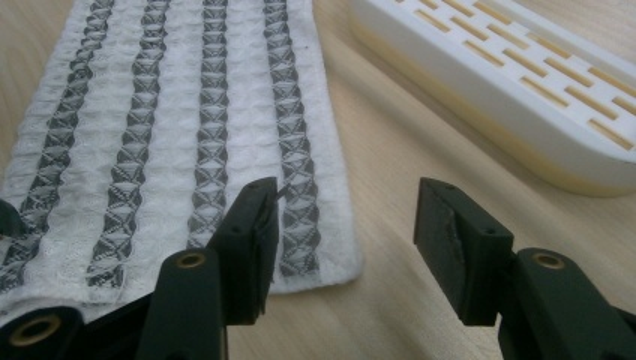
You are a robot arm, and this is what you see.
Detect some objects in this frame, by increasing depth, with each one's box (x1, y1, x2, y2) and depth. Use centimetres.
white slotted plastic box: [350, 0, 636, 196]; 13.6 cm
striped white towel: [0, 0, 362, 324]; 14.6 cm

